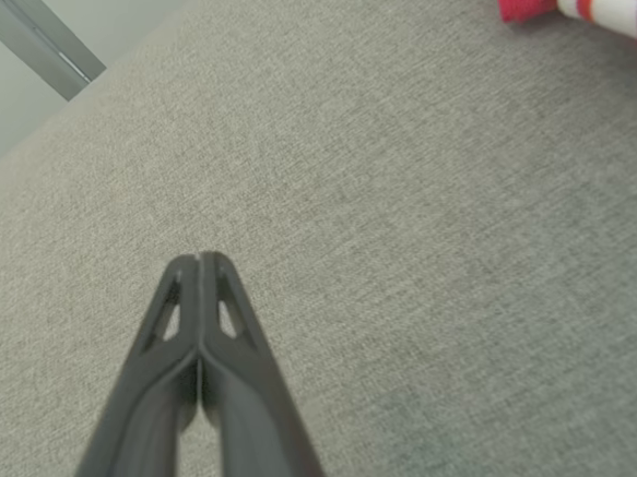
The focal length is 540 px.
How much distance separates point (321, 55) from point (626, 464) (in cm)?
17.7

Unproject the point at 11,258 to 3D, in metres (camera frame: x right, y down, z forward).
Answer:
(-0.167, 0.012, 0.270)

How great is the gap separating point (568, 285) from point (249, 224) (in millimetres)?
100

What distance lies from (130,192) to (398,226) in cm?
13.4

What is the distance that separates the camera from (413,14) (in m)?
0.226

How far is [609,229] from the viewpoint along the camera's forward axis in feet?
0.502

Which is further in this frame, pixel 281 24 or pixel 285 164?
pixel 281 24

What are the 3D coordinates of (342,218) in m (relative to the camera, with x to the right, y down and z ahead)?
(0.007, -0.007, 0.186)

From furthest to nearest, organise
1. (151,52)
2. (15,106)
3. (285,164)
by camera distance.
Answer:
(15,106), (151,52), (285,164)

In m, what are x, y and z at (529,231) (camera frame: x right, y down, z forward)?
(0.054, -0.002, 0.160)

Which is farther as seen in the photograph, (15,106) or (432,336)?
(15,106)

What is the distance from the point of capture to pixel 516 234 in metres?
0.161

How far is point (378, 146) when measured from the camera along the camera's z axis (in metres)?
0.196

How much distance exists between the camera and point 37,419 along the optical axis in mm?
195

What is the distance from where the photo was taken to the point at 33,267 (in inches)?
9.91

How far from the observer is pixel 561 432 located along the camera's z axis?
0.135 m

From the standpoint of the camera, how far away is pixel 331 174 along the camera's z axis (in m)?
0.197

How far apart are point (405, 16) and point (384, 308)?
0.126 meters

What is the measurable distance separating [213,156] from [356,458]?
0.453ft

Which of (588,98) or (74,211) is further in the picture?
(74,211)

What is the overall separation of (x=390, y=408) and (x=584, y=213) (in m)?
0.070

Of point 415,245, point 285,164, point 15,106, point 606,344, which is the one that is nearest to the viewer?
point 606,344

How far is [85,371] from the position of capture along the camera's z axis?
197 millimetres
